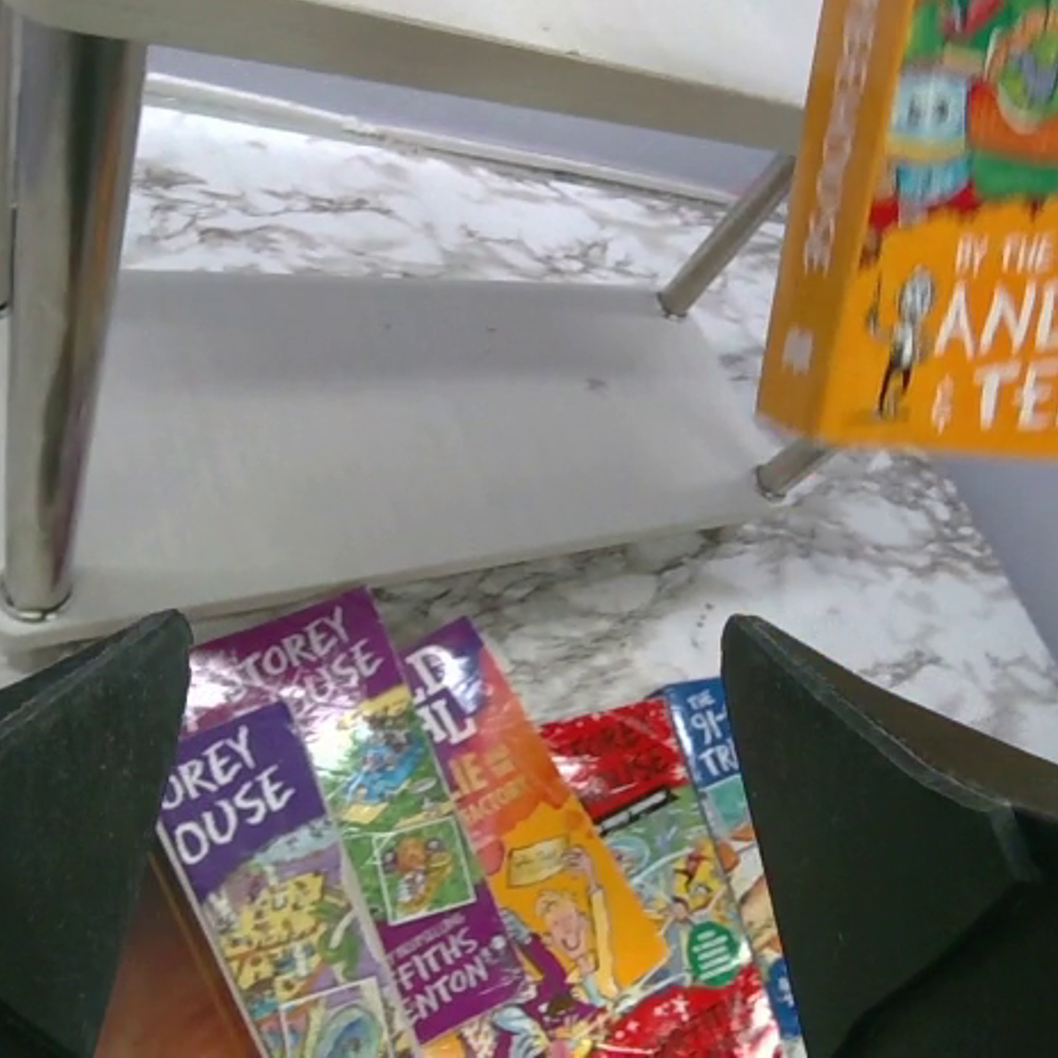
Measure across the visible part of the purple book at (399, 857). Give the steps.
True size ≈ 19.7 cm
Edge pixels: (280, 619), (478, 1015)
Apparent size = √((478 − 280)² + (1015 − 619)²) = 443 px
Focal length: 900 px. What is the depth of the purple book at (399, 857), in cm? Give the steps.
Depth = focal length × true size ÷ apparent size = 900 × 19.7 ÷ 443 = 40.0 cm
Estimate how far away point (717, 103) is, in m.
0.233
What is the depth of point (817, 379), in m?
0.145
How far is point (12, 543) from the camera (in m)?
0.329
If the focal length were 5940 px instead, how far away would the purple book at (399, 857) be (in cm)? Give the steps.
Depth = focal length × true size ÷ apparent size = 5940 × 19.7 ÷ 443 = 264.1 cm
